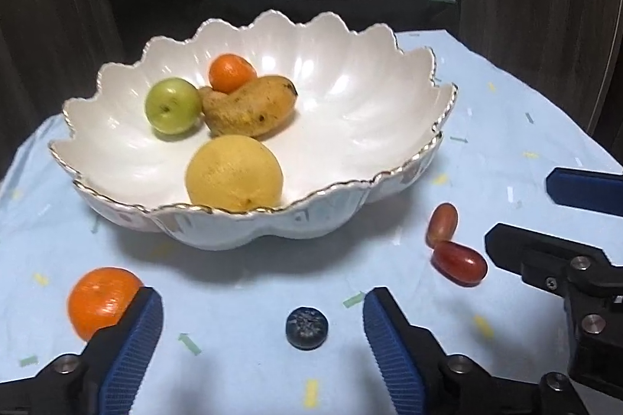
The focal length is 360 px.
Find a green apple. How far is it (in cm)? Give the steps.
Position in the image: (174, 106)
Endpoints: (146, 116), (201, 98)
Span in pixels = √((201 − 146)² + (116 − 98)²) = 58 px
Real span ≈ 4.8 cm
Depth = focal length × real span ÷ span in pixels = 360 × 4.8 ÷ 58 = 29.8 cm
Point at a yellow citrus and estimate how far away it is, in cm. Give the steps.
Position in the image: (234, 174)
Endpoints: (185, 174), (282, 174)
Span in pixels = 282 − 185 = 97 px
Real span ≈ 5.3 cm
Depth = focal length × real span ÷ span in pixels = 360 × 5.3 ÷ 97 = 19.7 cm
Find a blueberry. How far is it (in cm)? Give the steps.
Position in the image: (307, 327)
Endpoints: (285, 329), (328, 329)
Span in pixels = 328 − 285 = 43 px
Real span ≈ 2.0 cm
Depth = focal length × real span ÷ span in pixels = 360 × 2.0 ÷ 43 = 16.7 cm
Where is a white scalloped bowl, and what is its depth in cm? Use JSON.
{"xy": [362, 105], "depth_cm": 29.6}
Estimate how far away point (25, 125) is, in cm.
47.0
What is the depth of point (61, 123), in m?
0.373
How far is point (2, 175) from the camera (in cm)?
43.8
